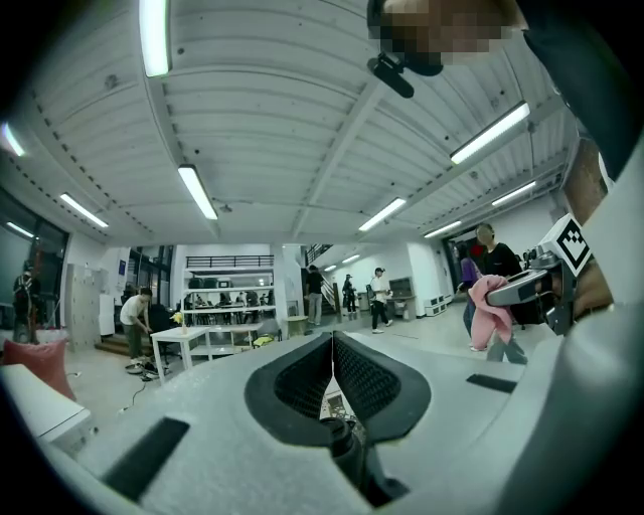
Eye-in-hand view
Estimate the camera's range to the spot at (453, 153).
1.33 m.
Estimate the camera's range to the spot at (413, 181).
2.39 m.
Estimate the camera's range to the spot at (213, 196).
2.10 m.
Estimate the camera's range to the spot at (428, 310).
3.96 m.
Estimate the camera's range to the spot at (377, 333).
3.42 m.
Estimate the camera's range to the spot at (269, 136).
1.37 m.
